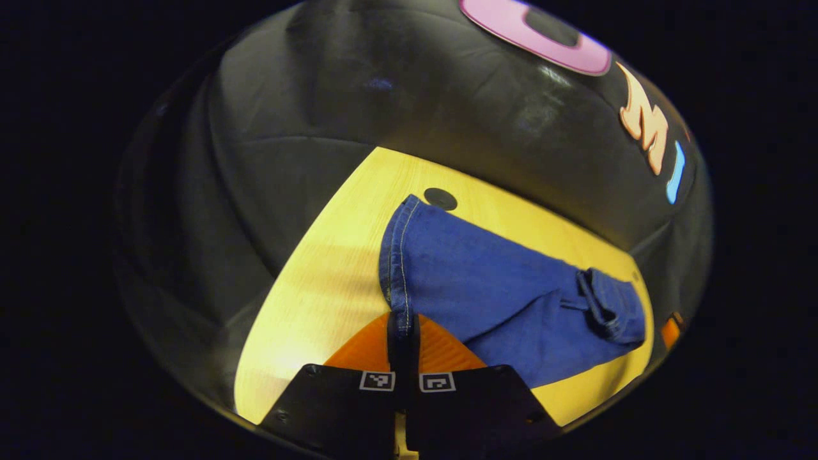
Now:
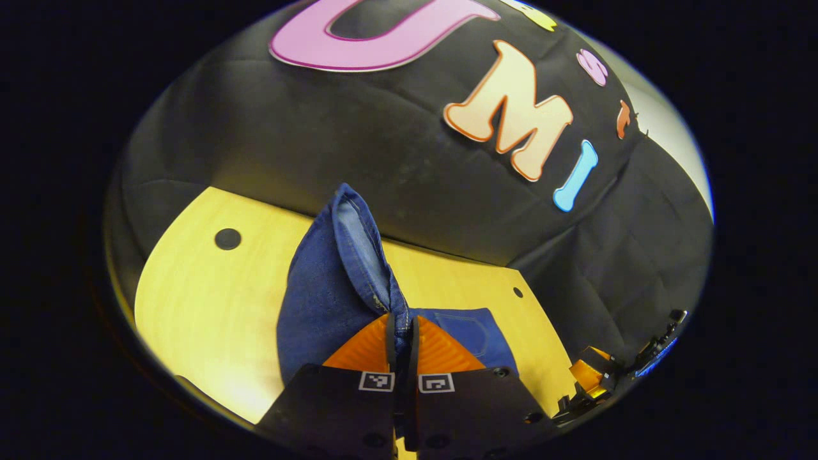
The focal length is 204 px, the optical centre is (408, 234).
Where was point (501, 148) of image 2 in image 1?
[644, 145]
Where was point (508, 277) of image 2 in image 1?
[628, 261]
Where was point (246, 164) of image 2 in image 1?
[465, 120]
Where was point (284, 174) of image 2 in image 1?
[507, 137]
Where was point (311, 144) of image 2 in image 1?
[540, 115]
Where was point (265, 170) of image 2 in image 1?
[487, 130]
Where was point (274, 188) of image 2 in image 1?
[489, 151]
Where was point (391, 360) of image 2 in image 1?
on the gripper
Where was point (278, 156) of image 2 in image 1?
[506, 119]
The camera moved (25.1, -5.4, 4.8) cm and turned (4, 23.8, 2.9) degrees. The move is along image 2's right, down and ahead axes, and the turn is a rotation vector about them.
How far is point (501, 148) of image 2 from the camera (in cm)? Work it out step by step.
Same point in image 1: (644, 145)
Lens distortion: too large to triangulate
Depth ≈ 33.3 cm
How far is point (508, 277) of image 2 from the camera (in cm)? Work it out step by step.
Same point in image 1: (628, 261)
Lens distortion: too large to triangulate
Depth ≈ 67.3 cm
